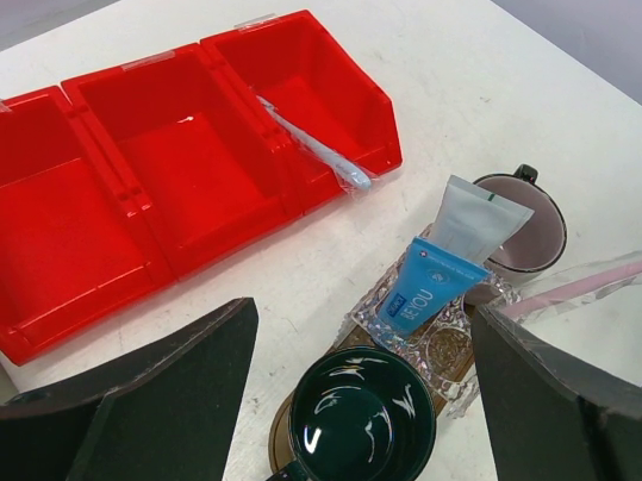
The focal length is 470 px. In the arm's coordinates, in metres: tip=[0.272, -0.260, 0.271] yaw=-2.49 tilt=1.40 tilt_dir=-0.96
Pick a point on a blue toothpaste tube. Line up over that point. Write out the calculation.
Blue toothpaste tube: at (434, 276)
Where the gripper would land: (306, 427)
Offset right in the picture ≈ 0.059 m
Offset up in the picture ≈ 0.067 m
Picture right, in the arm's axes = (cos(yaw), sin(yaw)) = (cos(-2.49), sin(-2.49)) = (-0.795, -0.606)
Picture up, in the arm's axes = (-sin(yaw), cos(yaw)) = (0.606, -0.795)
Move = offset right × picture right + offset up × picture up = 0.059 × (-0.795, -0.606) + 0.067 × (0.606, -0.795) = (-0.006, -0.089) m
New position = tip + move = (0.272, -0.260) + (-0.006, -0.089) = (0.266, -0.349) m
Length of the move = √((-0.006)² + (-0.089)²) = 0.089 m
Lined up before moving (within 0.02 m)? 0.089 ≥ 0.02, so no
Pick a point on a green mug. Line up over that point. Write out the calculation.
Green mug: at (362, 413)
Where the gripper would land: (306, 427)
Offset right in the picture ≈ 0.040 m
Offset up in the picture ≈ 0.011 m
Picture right, in the arm's axes = (cos(yaw), sin(yaw)) = (cos(-2.49), sin(-2.49)) = (-0.795, -0.606)
Picture up, in the arm's axes = (-sin(yaw), cos(yaw)) = (0.606, -0.795)
Move = offset right × picture right + offset up × picture up = 0.040 × (-0.795, -0.606) + 0.011 × (0.606, -0.795) = (-0.025, -0.033) m
New position = tip + move = (0.272, -0.260) + (-0.025, -0.033) = (0.247, -0.293) m
Length of the move = √((-0.025)² + (-0.033)²) = 0.041 m
Lined up before moving (within 0.02 m)? 0.041 ≥ 0.02, so no
